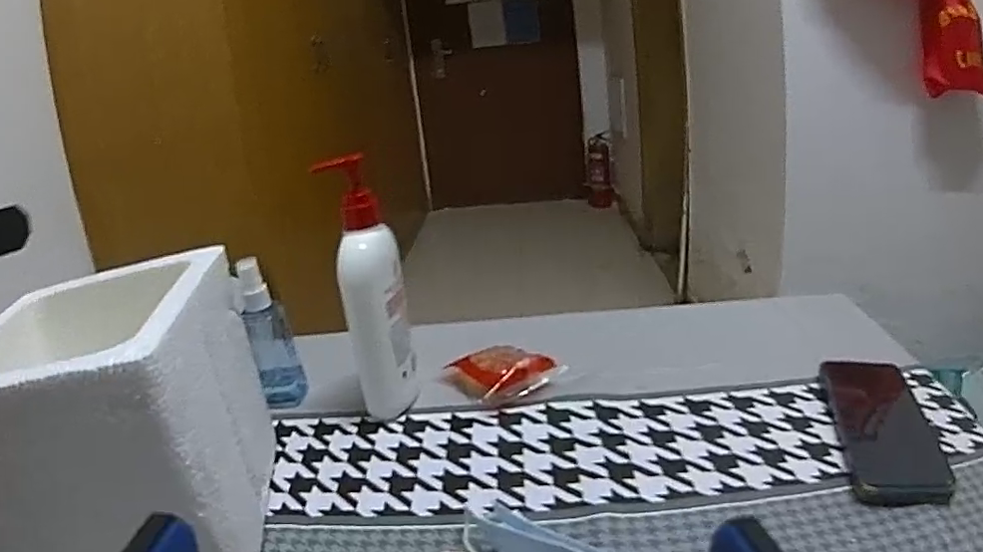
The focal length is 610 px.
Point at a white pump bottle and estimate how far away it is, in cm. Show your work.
Pixel: (377, 314)
Edge pixels: (339, 293), (402, 279)
Apparent span = √((402 - 339)² + (293 - 279)²) = 65 px
Real span ≈ 4.9 cm
Depth = focal length · real span / apparent span = 610 · 4.9 / 65 = 46.0 cm
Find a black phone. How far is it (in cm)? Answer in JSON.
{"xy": [885, 428], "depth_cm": 35.0}
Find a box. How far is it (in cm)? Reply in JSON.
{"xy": [103, 423], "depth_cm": 24.9}
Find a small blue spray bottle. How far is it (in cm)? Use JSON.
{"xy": [267, 334], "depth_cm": 49.1}
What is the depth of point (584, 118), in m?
3.67
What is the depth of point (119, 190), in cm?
148.5
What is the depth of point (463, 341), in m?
0.58
